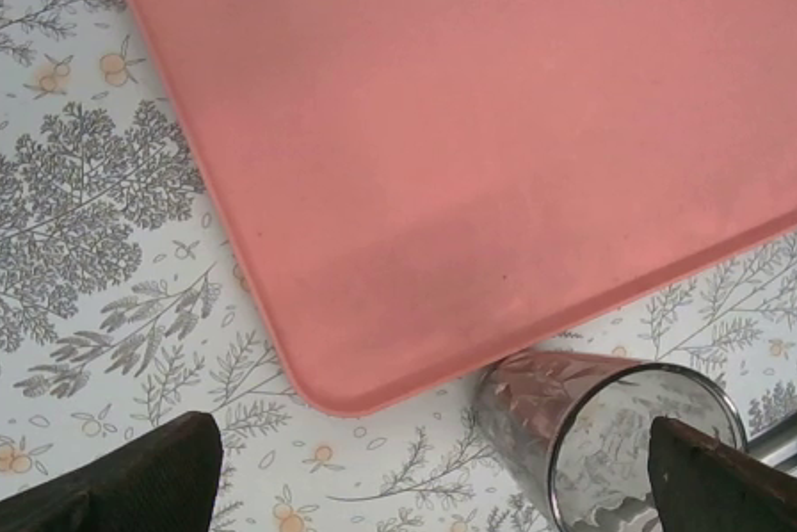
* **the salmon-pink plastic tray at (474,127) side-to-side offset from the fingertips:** Right: 21 mm
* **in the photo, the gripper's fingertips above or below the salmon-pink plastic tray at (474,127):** Below
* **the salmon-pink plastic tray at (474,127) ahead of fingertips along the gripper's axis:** 242 mm
